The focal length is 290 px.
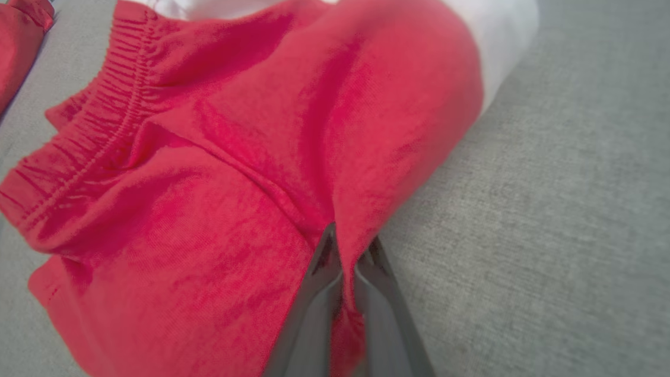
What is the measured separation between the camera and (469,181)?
0.100m

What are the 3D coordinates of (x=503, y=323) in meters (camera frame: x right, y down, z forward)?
(0.048, 0.039, 0.080)

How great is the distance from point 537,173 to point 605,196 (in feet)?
0.063

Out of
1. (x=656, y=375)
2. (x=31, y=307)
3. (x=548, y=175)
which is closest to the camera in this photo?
(x=656, y=375)

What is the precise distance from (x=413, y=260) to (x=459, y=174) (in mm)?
34

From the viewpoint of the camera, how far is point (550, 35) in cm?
11.3

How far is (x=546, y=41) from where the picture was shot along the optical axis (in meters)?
0.113

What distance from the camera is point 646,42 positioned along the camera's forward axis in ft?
0.324

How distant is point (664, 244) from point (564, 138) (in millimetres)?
41

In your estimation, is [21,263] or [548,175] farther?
[21,263]

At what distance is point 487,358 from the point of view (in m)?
0.078

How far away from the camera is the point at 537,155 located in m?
0.095

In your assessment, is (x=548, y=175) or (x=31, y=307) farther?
(x=31, y=307)

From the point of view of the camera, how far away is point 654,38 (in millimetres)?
98

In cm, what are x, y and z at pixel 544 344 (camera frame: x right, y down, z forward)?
(5.7, 4.2, 7.4)

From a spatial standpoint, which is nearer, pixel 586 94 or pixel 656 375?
pixel 656 375

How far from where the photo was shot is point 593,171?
0.285 ft

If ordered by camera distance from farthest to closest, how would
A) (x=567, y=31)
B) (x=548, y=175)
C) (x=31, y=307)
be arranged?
(x=31, y=307), (x=567, y=31), (x=548, y=175)

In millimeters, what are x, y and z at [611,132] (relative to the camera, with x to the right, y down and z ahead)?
(89, -18, 90)

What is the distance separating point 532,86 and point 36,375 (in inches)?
10.70

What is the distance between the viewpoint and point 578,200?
0.085 metres

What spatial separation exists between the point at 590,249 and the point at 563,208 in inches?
0.53
